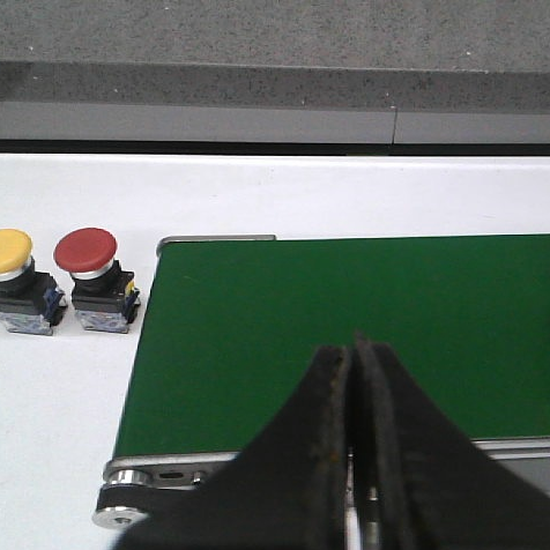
width across the red button: 4 cm
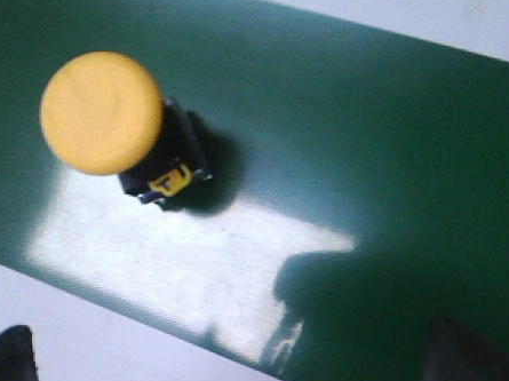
width across the yellow button: 4 cm
